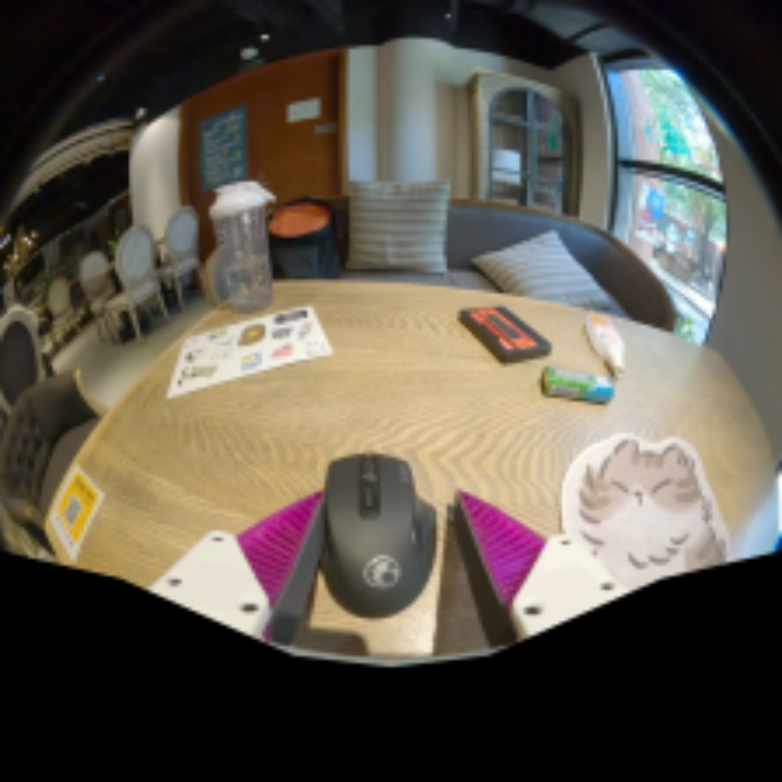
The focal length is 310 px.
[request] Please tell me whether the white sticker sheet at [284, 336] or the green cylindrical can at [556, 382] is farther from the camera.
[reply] The white sticker sheet
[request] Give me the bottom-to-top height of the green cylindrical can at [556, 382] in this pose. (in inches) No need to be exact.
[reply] 1 inch
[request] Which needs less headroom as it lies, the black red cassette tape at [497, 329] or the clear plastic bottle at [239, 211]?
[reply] The black red cassette tape
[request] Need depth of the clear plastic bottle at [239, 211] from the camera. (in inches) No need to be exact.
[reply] 14 inches
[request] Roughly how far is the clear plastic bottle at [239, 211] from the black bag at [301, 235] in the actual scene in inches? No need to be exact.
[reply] 31 inches
